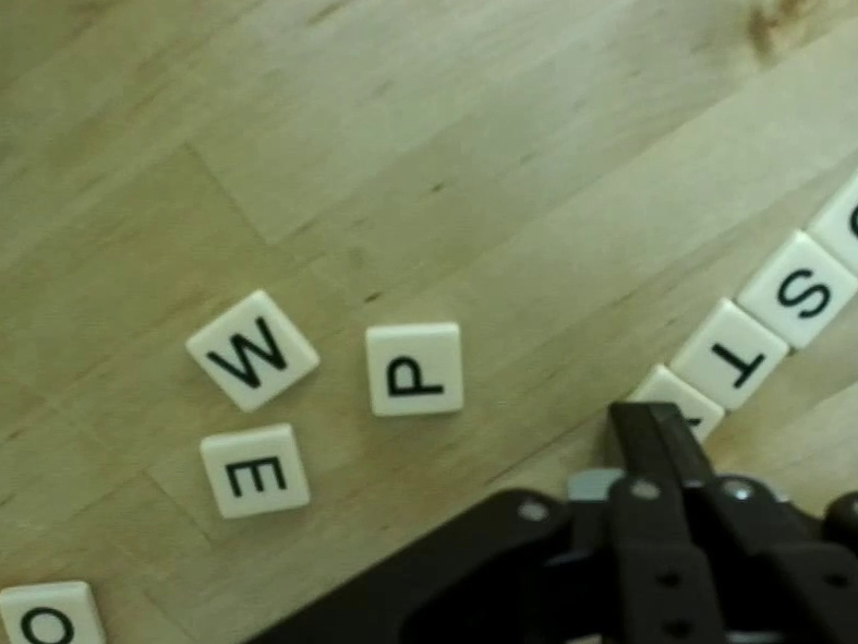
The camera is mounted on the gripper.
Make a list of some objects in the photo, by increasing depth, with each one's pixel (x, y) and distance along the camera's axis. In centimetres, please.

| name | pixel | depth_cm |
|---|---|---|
| white letter tile | [252, 352] | 15.5 |
| white letter tile | [413, 369] | 16.0 |
| white letter tile | [258, 470] | 16.5 |
| white letter tile | [729, 356] | 16.6 |

